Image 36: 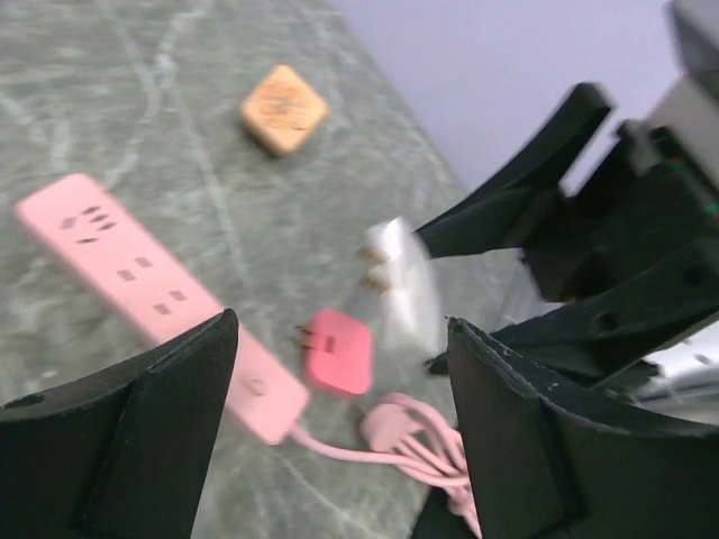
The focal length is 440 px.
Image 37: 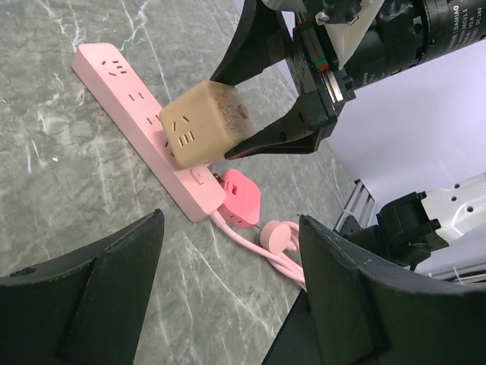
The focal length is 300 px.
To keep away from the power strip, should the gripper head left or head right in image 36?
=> right
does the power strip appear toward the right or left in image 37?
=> left
